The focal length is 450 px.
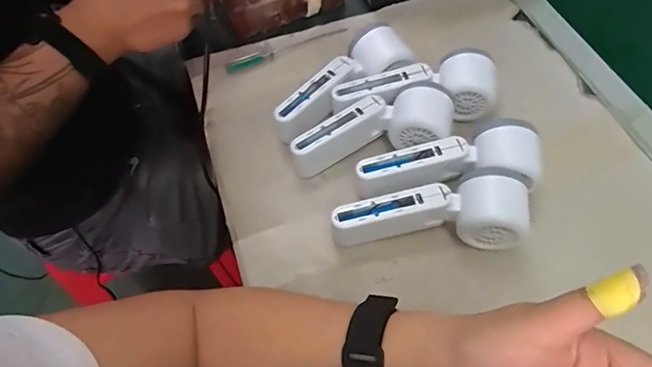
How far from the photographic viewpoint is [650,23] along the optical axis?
127.5 cm

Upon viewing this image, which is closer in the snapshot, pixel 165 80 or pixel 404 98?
pixel 404 98

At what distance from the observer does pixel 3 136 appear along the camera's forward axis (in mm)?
355

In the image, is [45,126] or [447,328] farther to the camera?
[45,126]

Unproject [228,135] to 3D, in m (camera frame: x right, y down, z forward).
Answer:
(-0.103, -0.051, 0.480)

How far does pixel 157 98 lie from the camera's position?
2.228 feet

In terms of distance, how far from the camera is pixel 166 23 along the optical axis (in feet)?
1.422

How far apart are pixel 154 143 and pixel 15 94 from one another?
0.277 m

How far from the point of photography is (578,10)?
1335 mm

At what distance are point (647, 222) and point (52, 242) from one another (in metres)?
0.666

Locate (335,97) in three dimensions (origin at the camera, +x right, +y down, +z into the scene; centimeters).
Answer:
(1.0, -8.5, 44.6)

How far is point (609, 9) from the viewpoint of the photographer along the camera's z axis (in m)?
1.299

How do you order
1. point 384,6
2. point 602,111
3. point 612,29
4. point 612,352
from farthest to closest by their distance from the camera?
point 612,29, point 384,6, point 602,111, point 612,352

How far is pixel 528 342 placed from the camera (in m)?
0.234

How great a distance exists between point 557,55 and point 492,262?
25.2 centimetres

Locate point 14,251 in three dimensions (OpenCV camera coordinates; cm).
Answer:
(-48.0, 10.4, 69.8)

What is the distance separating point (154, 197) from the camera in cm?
60.2

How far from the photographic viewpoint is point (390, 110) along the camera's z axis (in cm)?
44.2

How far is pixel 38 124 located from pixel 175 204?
0.242 metres

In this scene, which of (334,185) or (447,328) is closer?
(447,328)

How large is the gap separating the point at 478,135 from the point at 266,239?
0.711 feet

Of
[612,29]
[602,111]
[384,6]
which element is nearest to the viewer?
[602,111]

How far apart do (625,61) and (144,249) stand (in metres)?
1.446
